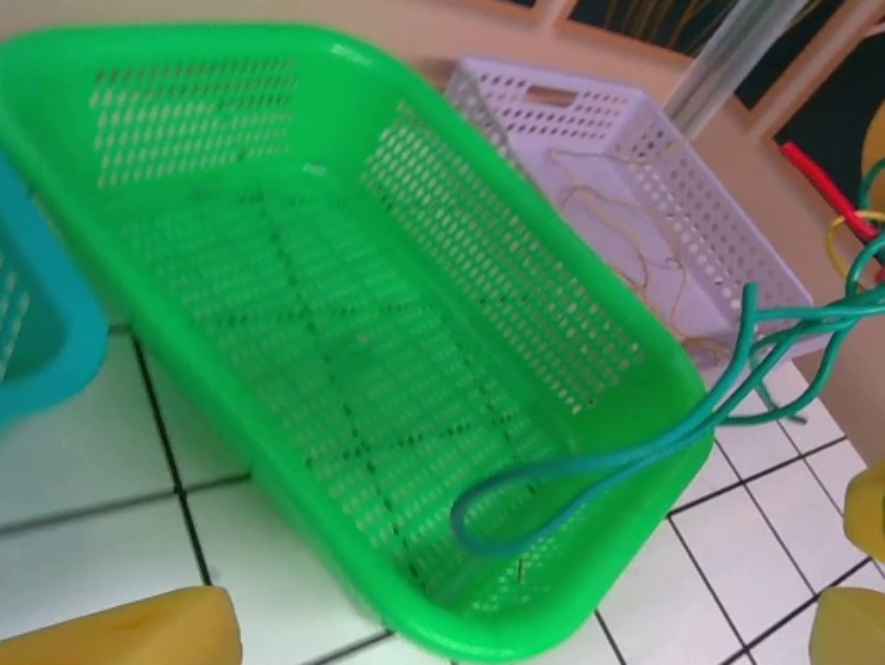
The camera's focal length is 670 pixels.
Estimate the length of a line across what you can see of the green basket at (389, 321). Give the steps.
Actual size ≈ 37.8 cm
Edge pixels: (116, 27), (615, 577)
Size in pixels = √((615 - 116)² + (577 - 27)²) = 743 px
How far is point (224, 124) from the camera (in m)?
0.43
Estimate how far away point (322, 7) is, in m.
0.51
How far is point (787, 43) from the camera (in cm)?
72.3
